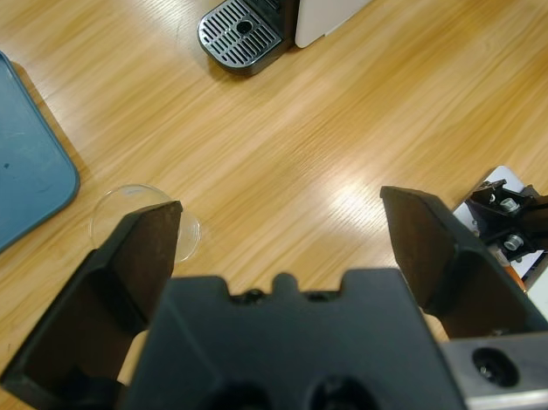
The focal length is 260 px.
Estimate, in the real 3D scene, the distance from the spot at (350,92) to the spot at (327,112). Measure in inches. Around 1.6 inches.
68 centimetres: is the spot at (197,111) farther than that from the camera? no
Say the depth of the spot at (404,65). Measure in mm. 342 millimetres.
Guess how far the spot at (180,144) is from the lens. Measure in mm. About 312 millimetres.
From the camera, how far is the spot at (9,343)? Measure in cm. 26.2 centimetres, roughly.
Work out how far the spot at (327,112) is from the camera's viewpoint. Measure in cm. About 32.7 centimetres from the camera.
